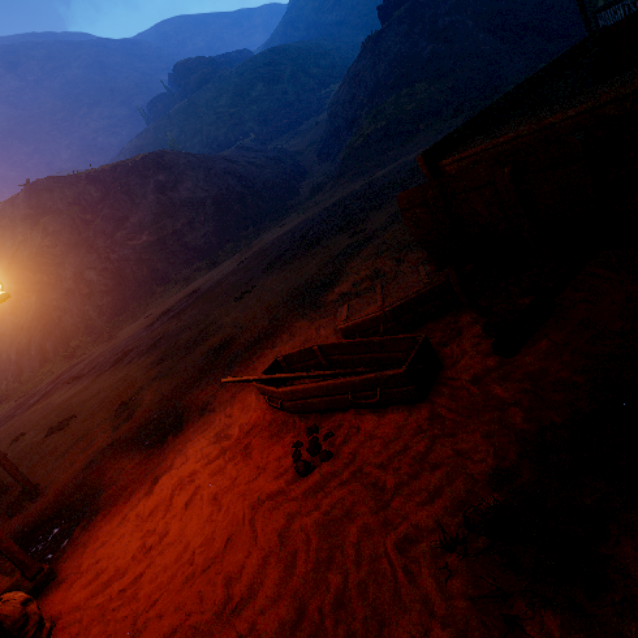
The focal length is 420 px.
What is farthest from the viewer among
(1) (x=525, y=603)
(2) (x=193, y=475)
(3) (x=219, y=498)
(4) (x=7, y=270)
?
(4) (x=7, y=270)

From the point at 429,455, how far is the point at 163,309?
18.7 meters

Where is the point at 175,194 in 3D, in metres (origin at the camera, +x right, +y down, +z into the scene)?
(-10.78, -9.31, 30.62)

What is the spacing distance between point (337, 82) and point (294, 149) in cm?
1964

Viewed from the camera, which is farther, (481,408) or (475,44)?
(475,44)

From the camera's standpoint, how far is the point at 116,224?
29.5 meters

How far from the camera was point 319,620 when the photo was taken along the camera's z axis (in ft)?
7.26

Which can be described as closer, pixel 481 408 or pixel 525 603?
pixel 525 603

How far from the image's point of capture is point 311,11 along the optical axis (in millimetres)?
76115

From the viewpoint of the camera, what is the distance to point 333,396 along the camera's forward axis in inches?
148

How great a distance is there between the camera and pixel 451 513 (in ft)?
7.75

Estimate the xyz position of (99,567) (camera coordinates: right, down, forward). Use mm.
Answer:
(-1974, 2222, 3700)

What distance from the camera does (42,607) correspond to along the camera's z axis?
12.0 feet

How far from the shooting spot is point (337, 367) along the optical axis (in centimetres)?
458

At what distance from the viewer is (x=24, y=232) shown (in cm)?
3282

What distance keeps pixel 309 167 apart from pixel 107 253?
19.7 m

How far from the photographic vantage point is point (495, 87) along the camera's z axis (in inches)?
828

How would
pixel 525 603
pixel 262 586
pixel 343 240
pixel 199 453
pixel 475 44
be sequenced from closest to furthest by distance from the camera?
pixel 525 603 → pixel 262 586 → pixel 199 453 → pixel 343 240 → pixel 475 44

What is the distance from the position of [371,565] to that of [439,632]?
53 cm

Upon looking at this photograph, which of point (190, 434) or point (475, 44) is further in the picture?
point (475, 44)

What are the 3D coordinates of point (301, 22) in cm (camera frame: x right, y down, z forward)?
(-343, -5601, 7787)

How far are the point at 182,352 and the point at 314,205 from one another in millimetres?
16188

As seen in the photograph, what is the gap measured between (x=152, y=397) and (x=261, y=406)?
12.2 ft
